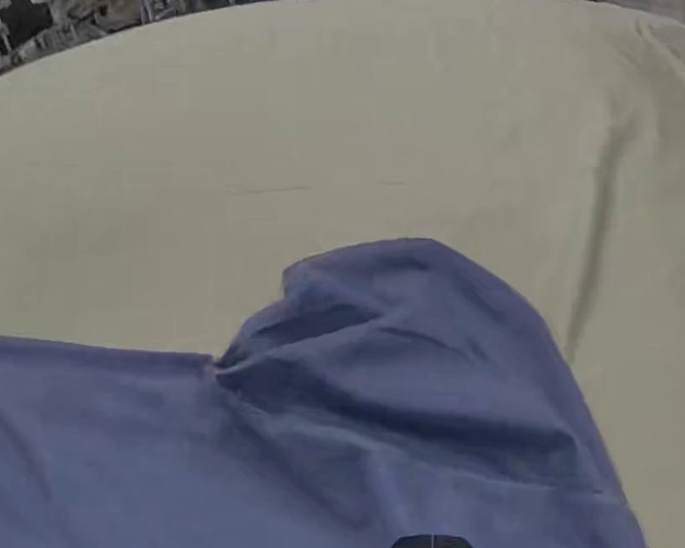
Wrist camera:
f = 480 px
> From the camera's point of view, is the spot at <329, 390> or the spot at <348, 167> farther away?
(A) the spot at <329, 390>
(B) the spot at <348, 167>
B
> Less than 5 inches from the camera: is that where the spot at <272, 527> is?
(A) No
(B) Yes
A
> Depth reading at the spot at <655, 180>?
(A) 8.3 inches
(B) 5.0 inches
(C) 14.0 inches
C
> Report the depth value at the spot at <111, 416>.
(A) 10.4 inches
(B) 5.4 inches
A
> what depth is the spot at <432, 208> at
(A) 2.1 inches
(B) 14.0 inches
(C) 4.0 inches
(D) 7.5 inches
B
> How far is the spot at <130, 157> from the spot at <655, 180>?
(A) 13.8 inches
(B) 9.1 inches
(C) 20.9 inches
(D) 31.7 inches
C
